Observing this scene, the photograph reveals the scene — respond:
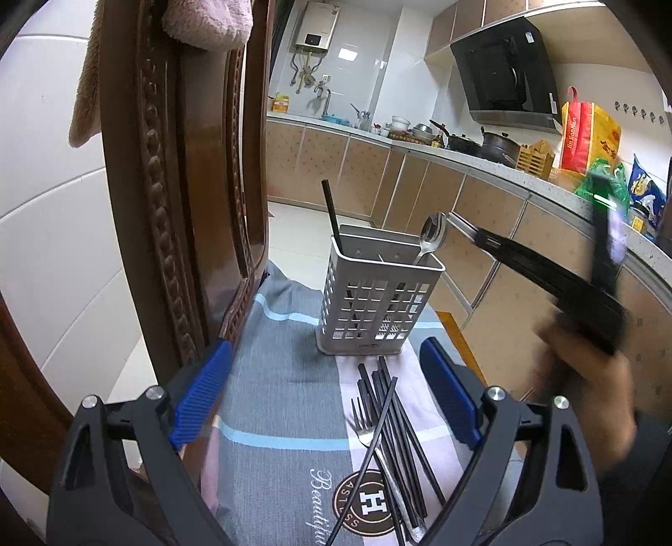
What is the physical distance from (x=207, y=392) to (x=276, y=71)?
9.331 ft

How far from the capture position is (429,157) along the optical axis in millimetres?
1327

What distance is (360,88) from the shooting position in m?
2.087

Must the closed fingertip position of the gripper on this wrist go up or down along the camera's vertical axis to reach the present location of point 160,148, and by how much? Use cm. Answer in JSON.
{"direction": "up", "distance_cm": 10.1}

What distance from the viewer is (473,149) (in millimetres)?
1306

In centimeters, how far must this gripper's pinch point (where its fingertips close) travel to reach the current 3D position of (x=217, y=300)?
12.6

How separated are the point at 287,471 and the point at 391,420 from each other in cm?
14.2

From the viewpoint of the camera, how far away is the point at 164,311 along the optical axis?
0.131 metres

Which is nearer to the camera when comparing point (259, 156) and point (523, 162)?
point (259, 156)

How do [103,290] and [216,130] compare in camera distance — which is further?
[103,290]

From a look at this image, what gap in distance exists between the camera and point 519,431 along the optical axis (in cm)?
5.2

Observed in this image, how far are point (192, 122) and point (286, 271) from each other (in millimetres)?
1197

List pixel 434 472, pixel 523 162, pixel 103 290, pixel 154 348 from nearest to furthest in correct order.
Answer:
1. pixel 154 348
2. pixel 434 472
3. pixel 103 290
4. pixel 523 162

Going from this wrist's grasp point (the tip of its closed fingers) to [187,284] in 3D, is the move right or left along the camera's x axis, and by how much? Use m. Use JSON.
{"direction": "left", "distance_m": 0.093}

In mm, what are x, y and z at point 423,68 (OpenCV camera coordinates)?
(926, -1897, 1723)

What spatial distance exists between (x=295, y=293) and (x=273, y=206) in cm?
182.4

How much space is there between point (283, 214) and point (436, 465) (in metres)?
1.992

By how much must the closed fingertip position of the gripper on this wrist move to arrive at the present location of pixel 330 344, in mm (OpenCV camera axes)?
(8, 67, 220)

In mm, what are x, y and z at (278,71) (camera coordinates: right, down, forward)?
(-468, -2010, 1998)

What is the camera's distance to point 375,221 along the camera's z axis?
216.3 cm

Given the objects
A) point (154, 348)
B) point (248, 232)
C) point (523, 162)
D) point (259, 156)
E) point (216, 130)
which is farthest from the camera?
point (523, 162)

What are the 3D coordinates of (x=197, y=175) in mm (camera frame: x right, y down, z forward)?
(-91, -68, 160)

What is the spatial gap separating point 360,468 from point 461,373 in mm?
215

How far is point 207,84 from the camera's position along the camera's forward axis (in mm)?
140

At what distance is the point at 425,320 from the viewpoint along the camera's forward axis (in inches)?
17.59

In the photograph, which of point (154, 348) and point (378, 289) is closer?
point (154, 348)

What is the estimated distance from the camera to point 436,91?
6.031 ft
